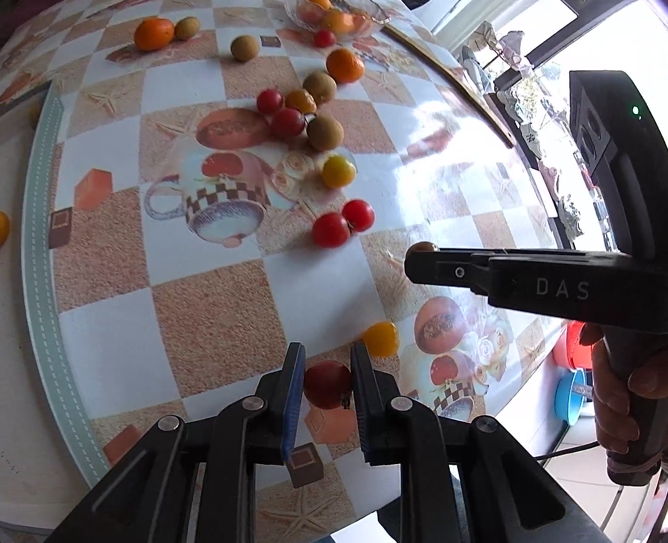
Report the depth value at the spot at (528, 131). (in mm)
1228 mm

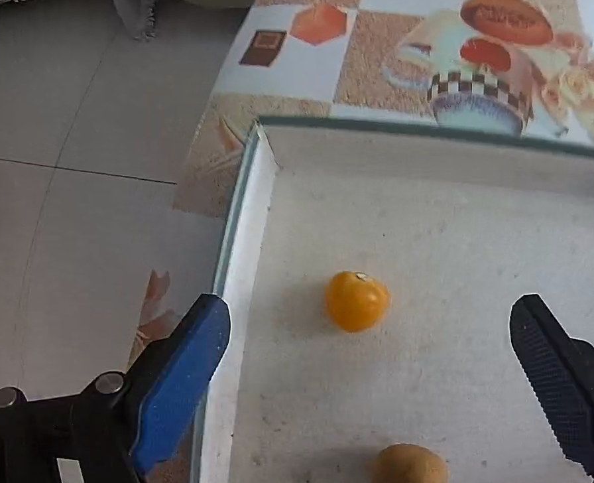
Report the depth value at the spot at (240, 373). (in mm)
153 mm

